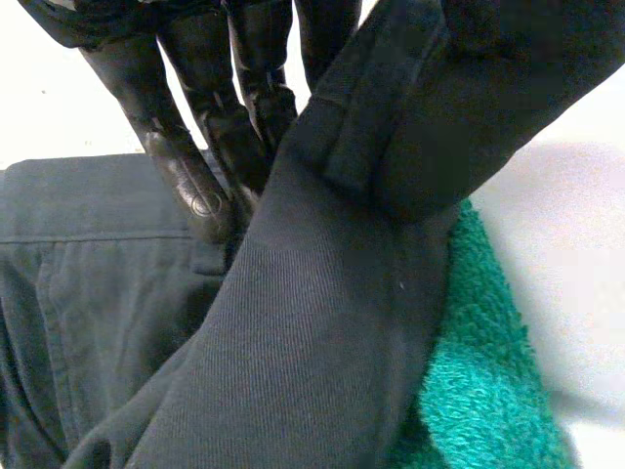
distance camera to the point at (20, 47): 403 millimeters
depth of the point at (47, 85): 404 millimeters
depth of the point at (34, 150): 391 millimeters
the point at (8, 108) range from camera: 390 millimeters
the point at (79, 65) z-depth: 417 millimeters
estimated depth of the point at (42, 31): 412 millimeters
